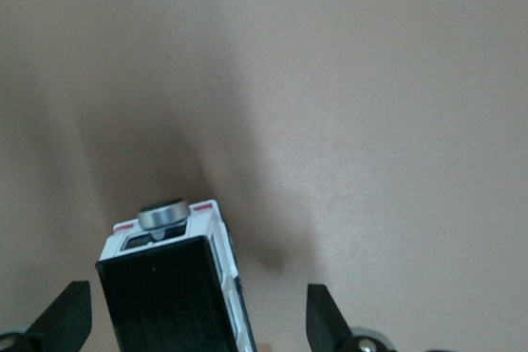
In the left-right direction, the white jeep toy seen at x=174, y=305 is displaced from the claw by 0.8 centimeters left.
